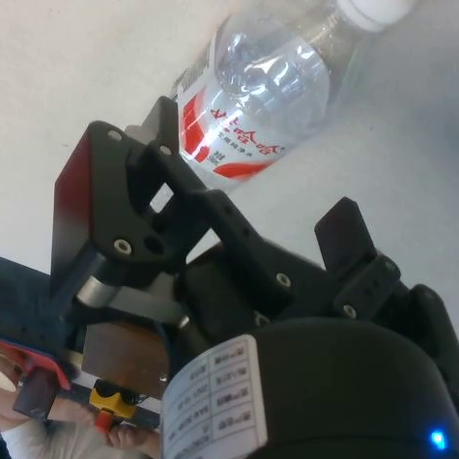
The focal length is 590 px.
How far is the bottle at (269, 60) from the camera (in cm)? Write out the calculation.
Real size ≈ 6.0 cm
Edges: (223, 23), (328, 106)
Size in the image = sqrt((328 - 223)^2 + (106 - 23)^2) = 134 px
Distance from the camera = focal length * real size / size in the image = 590 * 6.0 / 134 = 26.4 cm
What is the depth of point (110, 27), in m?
0.32
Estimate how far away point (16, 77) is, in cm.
38.7
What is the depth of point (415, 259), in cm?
42.1
